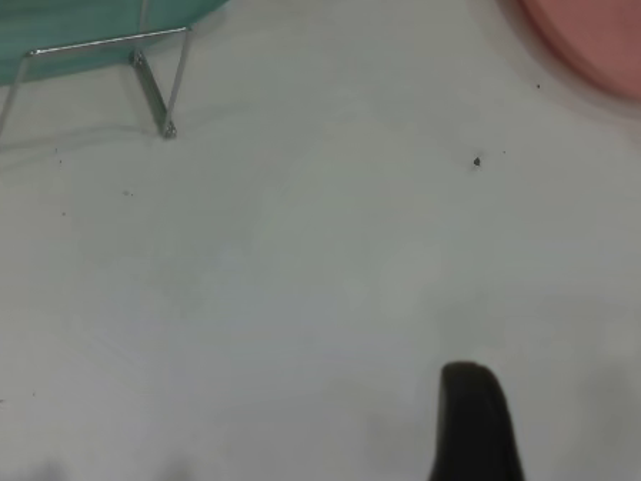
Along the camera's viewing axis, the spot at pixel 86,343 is 374 millimeters out.
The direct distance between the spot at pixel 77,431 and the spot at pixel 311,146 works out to 175 millimeters.
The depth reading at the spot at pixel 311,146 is 439 millimeters.
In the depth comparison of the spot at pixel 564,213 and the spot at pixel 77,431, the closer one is the spot at pixel 77,431.
